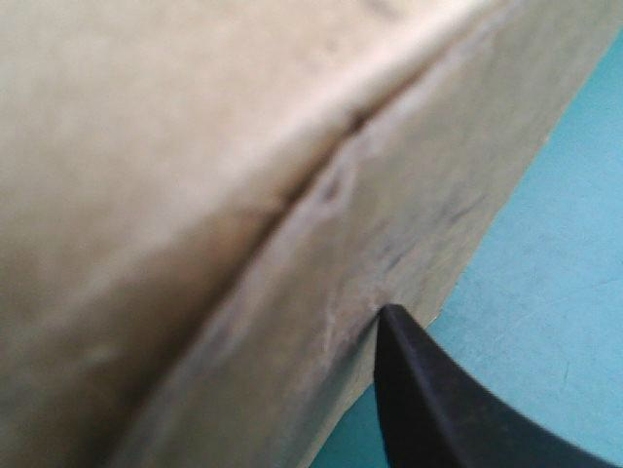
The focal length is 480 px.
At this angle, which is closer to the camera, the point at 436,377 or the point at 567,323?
the point at 436,377

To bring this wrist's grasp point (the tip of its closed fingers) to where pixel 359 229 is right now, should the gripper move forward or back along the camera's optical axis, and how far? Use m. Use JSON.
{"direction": "back", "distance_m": 0.049}

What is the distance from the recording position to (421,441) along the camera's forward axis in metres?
0.08

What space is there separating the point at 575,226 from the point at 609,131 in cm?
5.4

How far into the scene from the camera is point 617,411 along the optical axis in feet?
0.62

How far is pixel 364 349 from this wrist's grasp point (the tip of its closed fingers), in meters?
0.02

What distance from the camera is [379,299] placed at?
0.358ft

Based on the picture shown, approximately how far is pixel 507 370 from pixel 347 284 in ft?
0.49

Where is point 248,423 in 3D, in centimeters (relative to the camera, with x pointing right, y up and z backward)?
(-1.0, -3.6, -8.2)

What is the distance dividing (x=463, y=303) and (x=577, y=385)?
5.3cm

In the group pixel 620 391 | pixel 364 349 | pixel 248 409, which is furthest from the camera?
pixel 620 391

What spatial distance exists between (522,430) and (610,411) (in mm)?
157

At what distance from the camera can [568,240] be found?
218mm

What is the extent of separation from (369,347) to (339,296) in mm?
59

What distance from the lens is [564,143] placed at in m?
0.24

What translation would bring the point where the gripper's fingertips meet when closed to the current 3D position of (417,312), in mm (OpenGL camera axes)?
(34, -1, -38)

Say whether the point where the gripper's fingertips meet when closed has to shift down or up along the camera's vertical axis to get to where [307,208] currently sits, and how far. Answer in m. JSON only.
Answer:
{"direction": "up", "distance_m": 0.033}

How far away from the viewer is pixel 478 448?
6.4 centimetres

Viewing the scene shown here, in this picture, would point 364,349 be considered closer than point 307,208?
No

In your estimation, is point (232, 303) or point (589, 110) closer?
point (232, 303)

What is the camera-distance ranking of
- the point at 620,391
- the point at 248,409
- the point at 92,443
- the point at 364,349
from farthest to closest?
the point at 620,391
the point at 364,349
the point at 248,409
the point at 92,443

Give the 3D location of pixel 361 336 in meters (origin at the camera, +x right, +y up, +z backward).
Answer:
(0.013, -0.031, -0.118)

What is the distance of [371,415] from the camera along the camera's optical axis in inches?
7.93

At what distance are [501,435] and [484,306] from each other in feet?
0.50

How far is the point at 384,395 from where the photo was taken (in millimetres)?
109

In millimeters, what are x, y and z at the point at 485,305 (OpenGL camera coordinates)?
(77, -41, -213)

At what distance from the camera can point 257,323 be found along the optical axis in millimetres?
63
